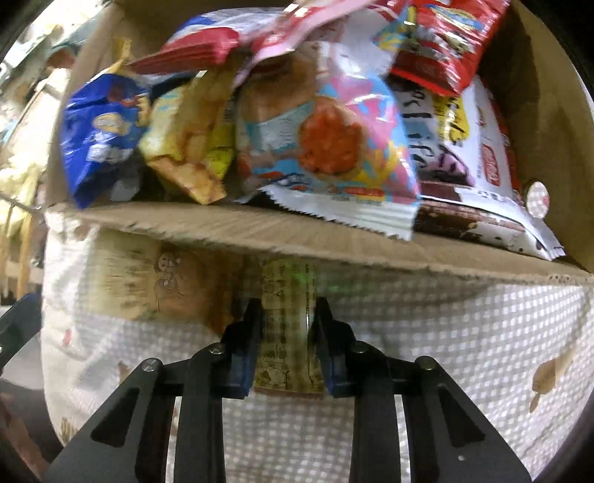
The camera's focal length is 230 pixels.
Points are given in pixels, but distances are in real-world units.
pixel (299, 366) distance from pixel (245, 400)	4.1 centimeters
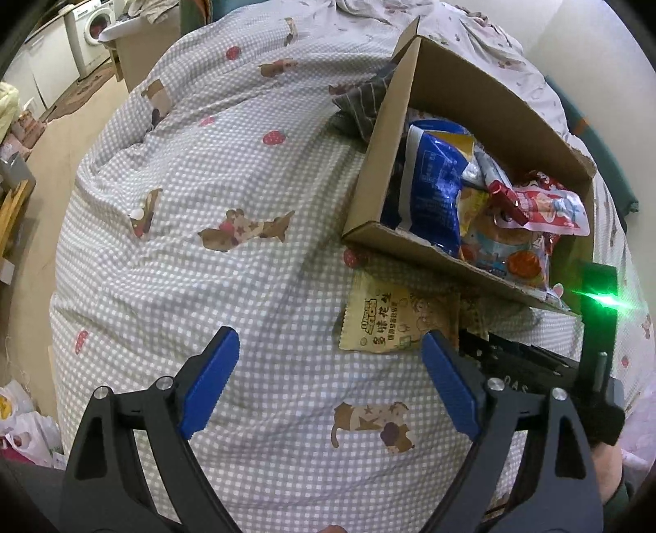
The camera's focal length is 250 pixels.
pixel (231, 71) distance from pixel (520, 169)	40.6 centimeters
